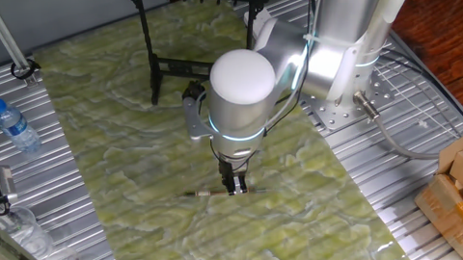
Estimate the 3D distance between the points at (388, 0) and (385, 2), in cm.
0.8
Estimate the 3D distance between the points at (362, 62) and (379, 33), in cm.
9.1
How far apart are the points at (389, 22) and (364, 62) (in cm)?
11.9
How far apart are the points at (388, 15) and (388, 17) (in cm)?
0.8
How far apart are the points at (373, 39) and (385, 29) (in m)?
0.03
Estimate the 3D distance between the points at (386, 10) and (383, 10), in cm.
0.6
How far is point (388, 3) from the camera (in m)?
0.90
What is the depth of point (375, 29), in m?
0.98
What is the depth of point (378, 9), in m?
0.93
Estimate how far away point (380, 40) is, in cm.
102.0
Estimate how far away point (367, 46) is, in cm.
102.3
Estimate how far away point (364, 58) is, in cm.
105.7
